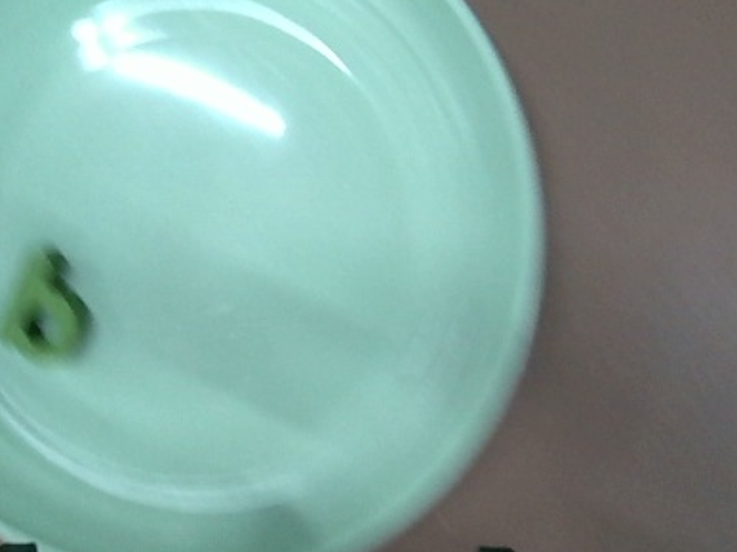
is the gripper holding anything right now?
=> no, the gripper doesn't appear to be holding anything.
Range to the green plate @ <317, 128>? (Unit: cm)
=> 20.9 centimeters
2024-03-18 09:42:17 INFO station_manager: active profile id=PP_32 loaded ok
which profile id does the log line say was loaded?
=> PP_32
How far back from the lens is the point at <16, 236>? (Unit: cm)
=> 21.5 centimeters
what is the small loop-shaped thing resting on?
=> it's resting on a pale green plate.
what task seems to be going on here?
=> maybe picking or placing a small green letter-like piece
